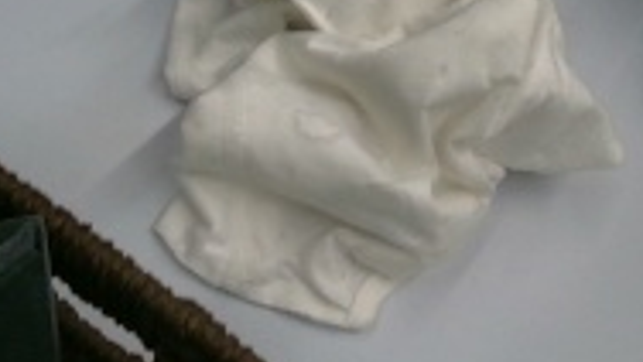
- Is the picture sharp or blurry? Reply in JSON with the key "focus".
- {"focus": "blurry"}
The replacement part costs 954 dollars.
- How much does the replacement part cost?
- The replacement part costs 954 dollars.
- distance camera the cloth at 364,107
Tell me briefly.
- About 287 mm from the camera.
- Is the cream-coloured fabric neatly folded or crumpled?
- Crumpled
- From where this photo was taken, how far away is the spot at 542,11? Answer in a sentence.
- The camera is 299 mm from the spot at 542,11.
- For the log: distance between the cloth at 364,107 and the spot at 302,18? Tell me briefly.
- Roughly 58 mm in a straight line.
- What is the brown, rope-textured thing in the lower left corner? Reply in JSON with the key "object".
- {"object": "woven basket"}
